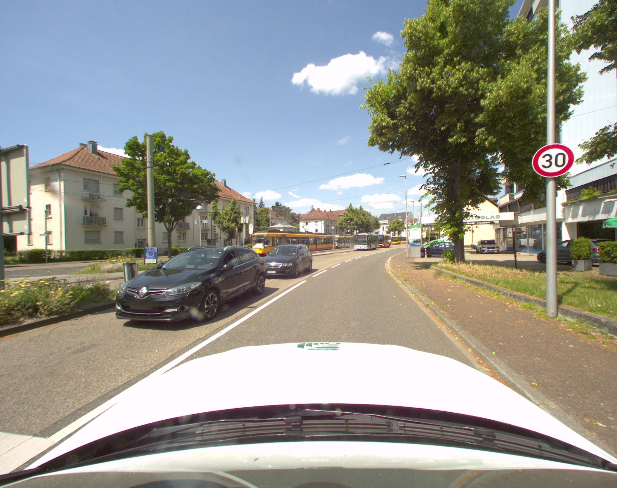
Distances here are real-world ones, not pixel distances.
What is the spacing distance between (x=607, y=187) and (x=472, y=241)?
41.6m

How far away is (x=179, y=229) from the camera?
41235mm

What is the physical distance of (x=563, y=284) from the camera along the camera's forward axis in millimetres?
7003

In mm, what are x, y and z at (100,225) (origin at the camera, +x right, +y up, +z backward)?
(-23710, 2034, -30996)

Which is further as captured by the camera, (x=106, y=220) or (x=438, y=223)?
(x=106, y=220)

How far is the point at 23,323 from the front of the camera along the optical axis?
16.2 ft

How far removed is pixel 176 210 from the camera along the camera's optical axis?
26.6 metres

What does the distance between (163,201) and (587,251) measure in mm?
33934

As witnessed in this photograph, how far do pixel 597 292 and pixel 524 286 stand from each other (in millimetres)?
1305

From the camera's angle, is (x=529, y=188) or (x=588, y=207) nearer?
(x=529, y=188)

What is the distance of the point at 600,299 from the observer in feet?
16.5

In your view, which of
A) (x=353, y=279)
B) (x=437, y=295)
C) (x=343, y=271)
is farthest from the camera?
(x=343, y=271)

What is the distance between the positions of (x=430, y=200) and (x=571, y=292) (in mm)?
7162

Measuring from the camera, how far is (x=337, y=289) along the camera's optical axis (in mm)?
8677

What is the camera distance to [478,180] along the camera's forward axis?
14659 millimetres

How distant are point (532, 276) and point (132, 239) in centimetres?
4007

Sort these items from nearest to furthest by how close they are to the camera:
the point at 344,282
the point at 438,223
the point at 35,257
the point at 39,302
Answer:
the point at 39,302, the point at 344,282, the point at 438,223, the point at 35,257

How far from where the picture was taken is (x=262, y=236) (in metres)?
33.6

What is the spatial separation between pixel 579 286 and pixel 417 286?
13.2ft

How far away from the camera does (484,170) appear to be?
12529 mm

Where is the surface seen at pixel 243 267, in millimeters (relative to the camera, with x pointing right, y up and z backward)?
(-1691, -598, -7030)

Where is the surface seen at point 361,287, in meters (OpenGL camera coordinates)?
(1.86, -1.49, -9.18)
